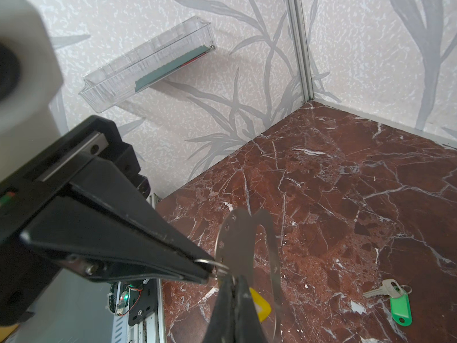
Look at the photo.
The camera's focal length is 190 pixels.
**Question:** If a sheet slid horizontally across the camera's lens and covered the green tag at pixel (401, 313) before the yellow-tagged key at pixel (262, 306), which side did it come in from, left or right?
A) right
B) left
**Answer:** A

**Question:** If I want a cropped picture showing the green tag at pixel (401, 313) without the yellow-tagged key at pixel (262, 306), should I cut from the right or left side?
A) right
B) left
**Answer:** B

